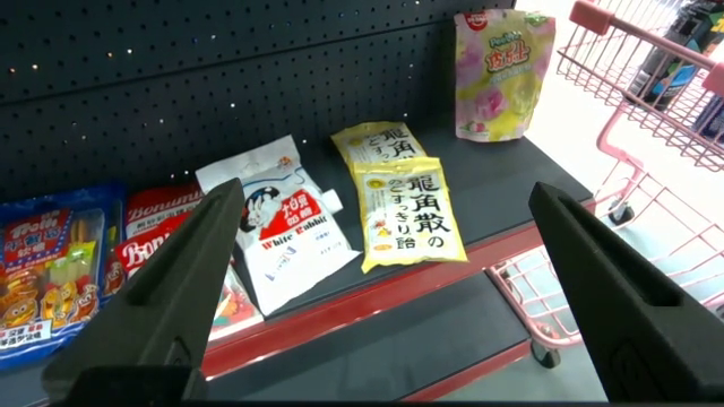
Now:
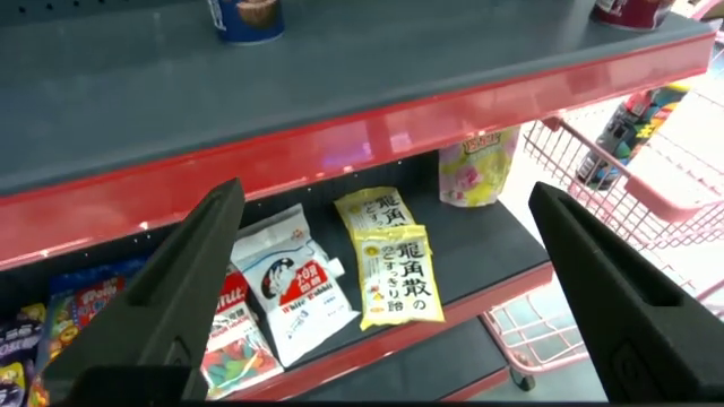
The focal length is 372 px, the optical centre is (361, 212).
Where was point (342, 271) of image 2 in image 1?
[339, 206]
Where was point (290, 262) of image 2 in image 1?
[274, 192]
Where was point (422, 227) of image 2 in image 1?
[436, 160]
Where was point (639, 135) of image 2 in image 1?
[715, 28]
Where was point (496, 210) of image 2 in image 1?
[522, 147]
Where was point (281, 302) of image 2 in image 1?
[261, 236]
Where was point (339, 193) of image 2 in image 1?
[337, 128]
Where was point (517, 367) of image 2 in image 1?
[541, 340]
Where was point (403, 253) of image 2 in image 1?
[414, 186]
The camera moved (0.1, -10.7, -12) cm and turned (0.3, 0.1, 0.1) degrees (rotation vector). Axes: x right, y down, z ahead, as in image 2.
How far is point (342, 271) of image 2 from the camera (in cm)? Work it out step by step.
Same point in image 1: (339, 206)
Lens distortion: small
Corrected for the turn = (339, 206) rotated by (-0.3, -0.1, -0.1) degrees = (338, 208)
Shift in y = 208 - 271 = -63 px
Pixels from centre = 208 - 212 = -4 px
Depth = (focal length * move down - pixels from centre * move ahead) / shift = (372 * (-10.7) - (-4) * (-12)) / (-63) = (-3980.4 - 48) / (-63) = -4028.4 / (-63) = 63.9 cm
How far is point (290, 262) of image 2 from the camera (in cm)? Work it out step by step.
Same point in image 1: (274, 192)
Lens distortion: small
Corrected for the turn = (274, 192) rotated by (-0.3, -0.1, -0.1) degrees = (273, 194)
Shift in y = 194 - 262 = -68 px
Pixels from centre = 194 - 212 = -18 px
Depth = (focal length * move down - pixels from centre * move ahead) / shift = (372 * (-10.7) - (-18) * (-12)) / (-68) = (-3980.4 - 216) / (-68) = -4196.4 / (-68) = 61.7 cm
